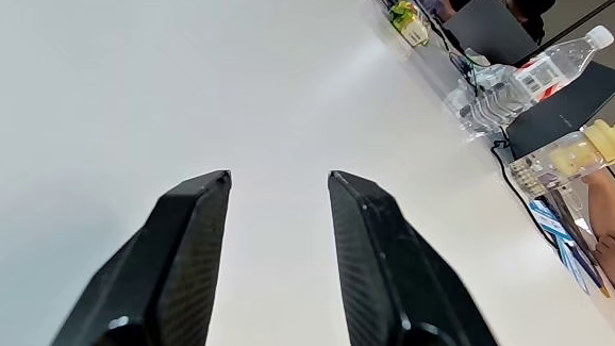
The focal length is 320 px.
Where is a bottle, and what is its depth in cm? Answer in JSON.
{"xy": [579, 153], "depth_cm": 48.7}
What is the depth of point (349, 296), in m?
0.077
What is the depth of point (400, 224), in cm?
6.7
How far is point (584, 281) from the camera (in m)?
0.478
